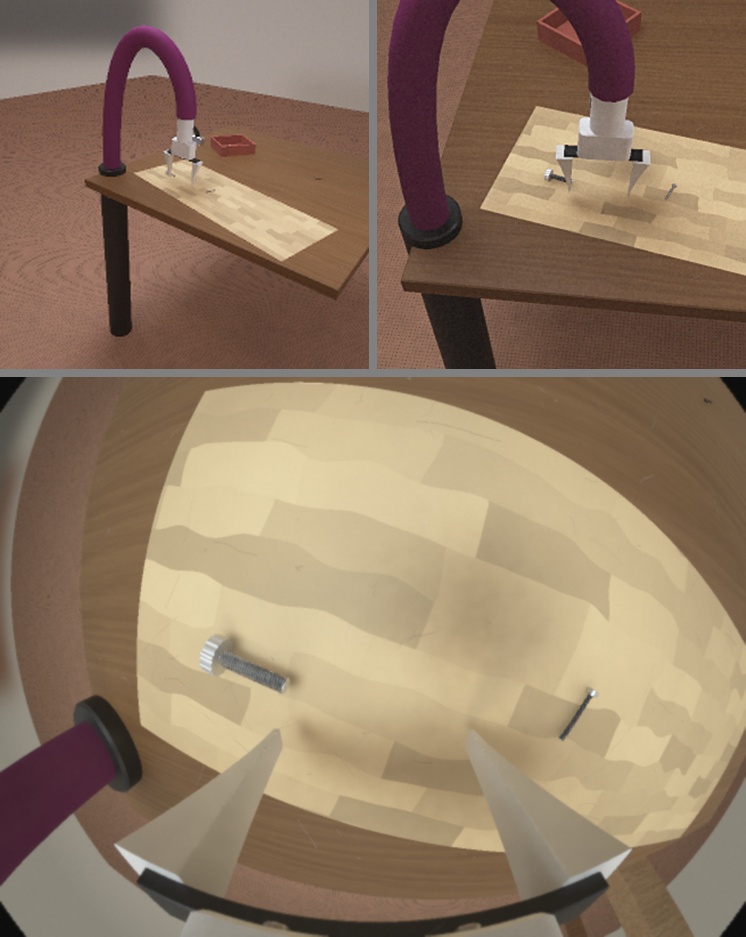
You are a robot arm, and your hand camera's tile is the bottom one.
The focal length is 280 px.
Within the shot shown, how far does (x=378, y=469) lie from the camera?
0.100m

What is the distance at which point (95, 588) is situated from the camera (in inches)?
5.08

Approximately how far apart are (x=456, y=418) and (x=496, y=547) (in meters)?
0.065

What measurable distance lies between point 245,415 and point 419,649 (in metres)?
0.153

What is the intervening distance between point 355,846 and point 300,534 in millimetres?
185

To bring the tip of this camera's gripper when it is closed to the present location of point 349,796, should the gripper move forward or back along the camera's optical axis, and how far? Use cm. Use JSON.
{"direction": "forward", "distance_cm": 2.5}

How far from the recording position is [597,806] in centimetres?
13.1

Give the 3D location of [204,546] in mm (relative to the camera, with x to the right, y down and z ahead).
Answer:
(-85, -56, 114)

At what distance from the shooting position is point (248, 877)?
4.223 feet

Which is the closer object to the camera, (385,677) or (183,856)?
(183,856)

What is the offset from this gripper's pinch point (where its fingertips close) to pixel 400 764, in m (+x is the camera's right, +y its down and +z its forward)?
(0.013, 0.017, 0.016)

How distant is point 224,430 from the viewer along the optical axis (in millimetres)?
98

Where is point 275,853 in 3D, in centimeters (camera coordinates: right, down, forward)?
(-7.5, 15.1, 16.6)

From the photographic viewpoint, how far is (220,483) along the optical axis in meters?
0.106

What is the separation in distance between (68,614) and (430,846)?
2167 millimetres

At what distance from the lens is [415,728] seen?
126 millimetres

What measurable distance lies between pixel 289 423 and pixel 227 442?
36mm

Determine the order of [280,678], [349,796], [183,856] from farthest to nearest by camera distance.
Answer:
[349,796] > [280,678] > [183,856]

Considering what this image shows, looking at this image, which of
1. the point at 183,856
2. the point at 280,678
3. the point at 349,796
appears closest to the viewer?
the point at 183,856

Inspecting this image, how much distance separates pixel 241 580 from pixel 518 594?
12.5 cm

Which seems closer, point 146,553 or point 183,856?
point 183,856

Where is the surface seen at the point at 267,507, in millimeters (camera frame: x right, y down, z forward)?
(-48, -68, 108)

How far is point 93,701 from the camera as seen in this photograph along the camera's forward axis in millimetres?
143

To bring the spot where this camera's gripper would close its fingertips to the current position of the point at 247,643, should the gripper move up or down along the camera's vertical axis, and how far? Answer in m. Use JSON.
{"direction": "up", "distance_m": 0.043}

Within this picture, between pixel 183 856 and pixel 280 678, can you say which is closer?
pixel 183 856

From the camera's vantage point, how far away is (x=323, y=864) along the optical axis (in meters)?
0.163

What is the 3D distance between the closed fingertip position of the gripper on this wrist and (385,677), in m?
0.029
